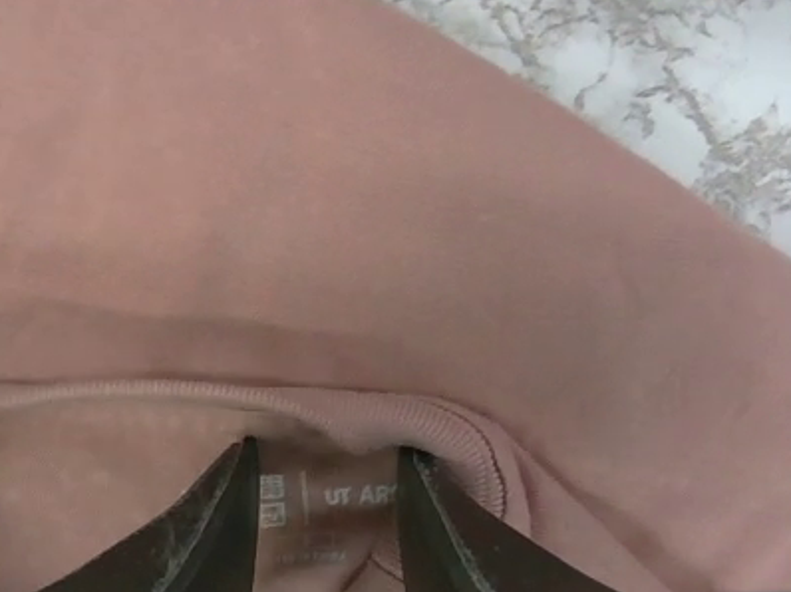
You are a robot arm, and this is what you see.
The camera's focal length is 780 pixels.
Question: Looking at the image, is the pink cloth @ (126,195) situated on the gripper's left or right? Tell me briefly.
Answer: Relative to the end effector, the pink cloth @ (126,195) falls on the left.

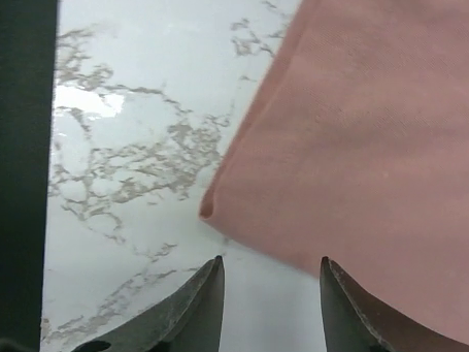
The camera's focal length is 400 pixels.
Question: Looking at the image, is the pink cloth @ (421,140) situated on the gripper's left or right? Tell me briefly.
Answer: Relative to the end effector, the pink cloth @ (421,140) falls on the right.

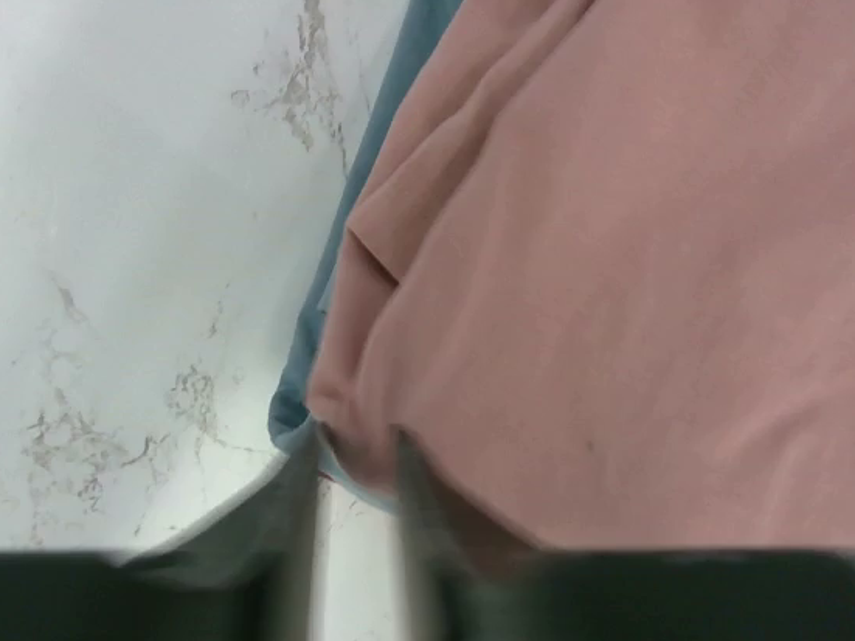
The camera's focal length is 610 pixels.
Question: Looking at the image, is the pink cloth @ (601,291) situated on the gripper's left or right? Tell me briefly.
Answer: Relative to the end effector, the pink cloth @ (601,291) falls on the right.

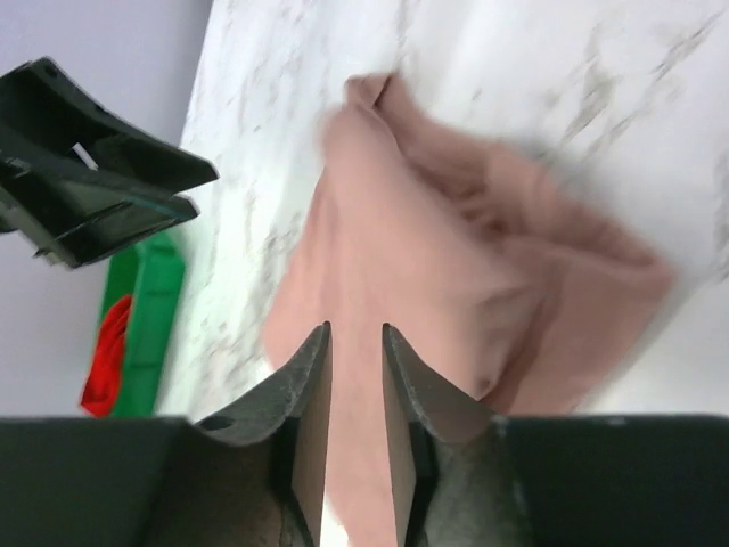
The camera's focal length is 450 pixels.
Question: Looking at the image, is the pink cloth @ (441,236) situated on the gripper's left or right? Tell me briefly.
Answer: Relative to the end effector, the pink cloth @ (441,236) falls on the right.

